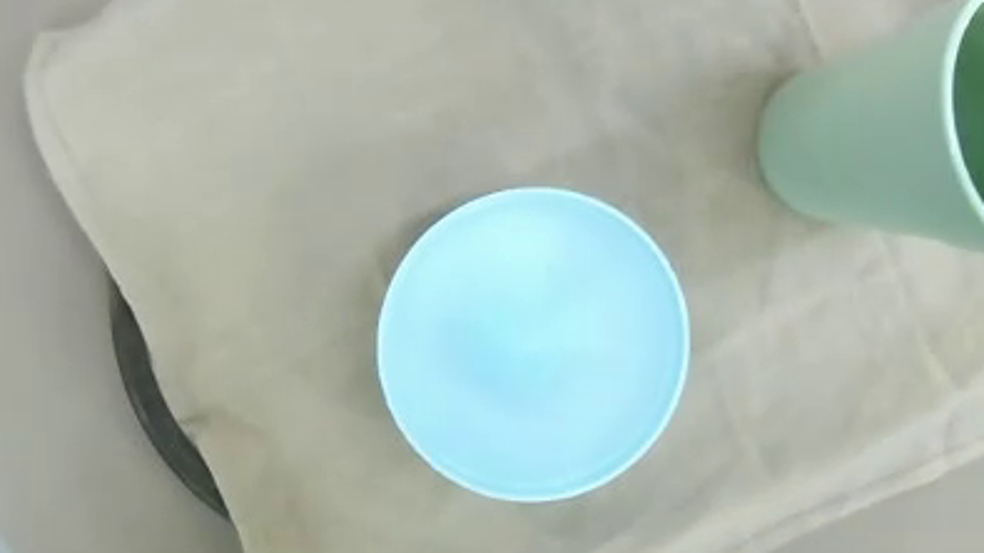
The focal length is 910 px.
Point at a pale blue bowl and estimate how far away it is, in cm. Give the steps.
Position in the image: (531, 345)
Endpoints: (533, 188), (533, 501)
Size in pixels = 501 - 188 = 313 px
Actual size ≈ 12.4 cm
Distance from the camera = focal length × actual size / size in pixels = 910 × 12.4 / 313 = 36.1 cm
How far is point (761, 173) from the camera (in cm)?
37.3
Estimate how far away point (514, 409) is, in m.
0.369
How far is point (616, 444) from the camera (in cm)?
36.3
